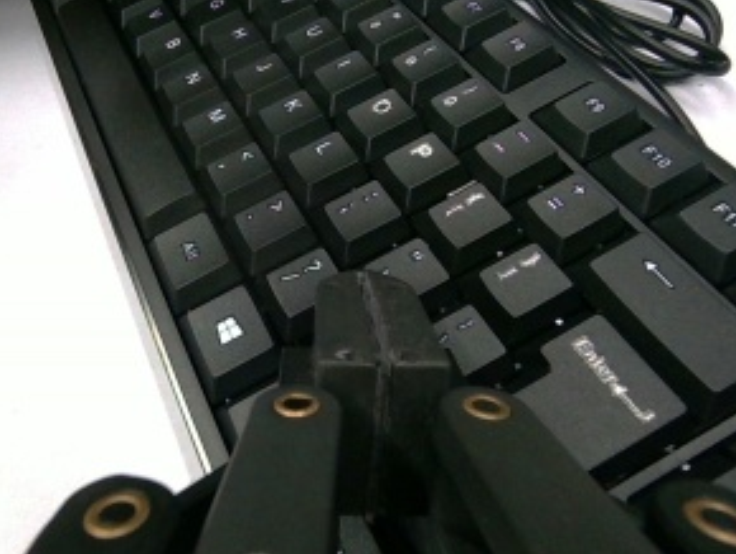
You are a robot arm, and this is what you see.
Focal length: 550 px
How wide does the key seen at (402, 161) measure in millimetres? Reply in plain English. Just about 16 mm.
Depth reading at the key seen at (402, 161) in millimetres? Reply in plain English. Maybe 131 mm.
